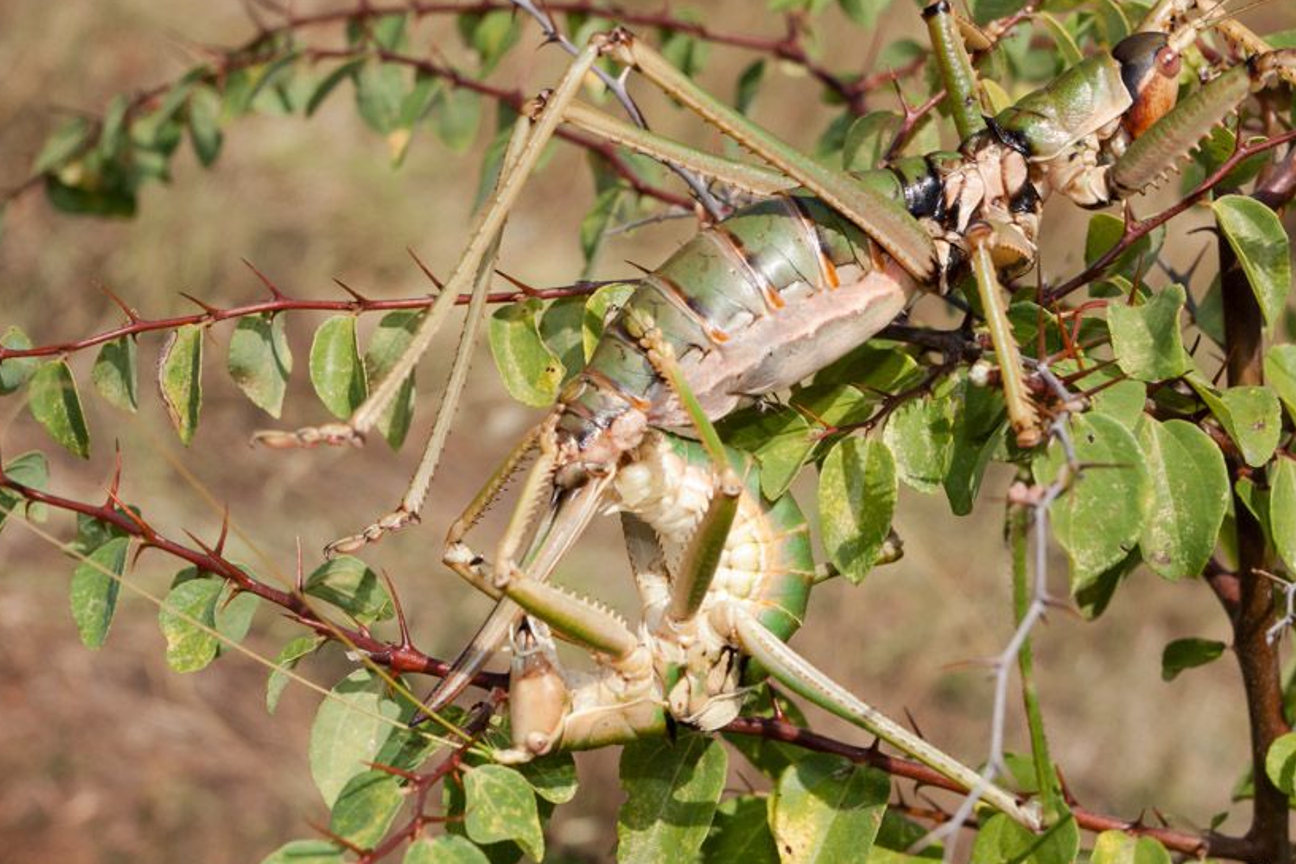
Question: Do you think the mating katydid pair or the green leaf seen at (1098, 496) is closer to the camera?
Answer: The green leaf

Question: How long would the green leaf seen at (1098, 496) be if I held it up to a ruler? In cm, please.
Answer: Around 1.5cm

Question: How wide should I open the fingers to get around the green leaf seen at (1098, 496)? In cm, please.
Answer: Around 1.0cm

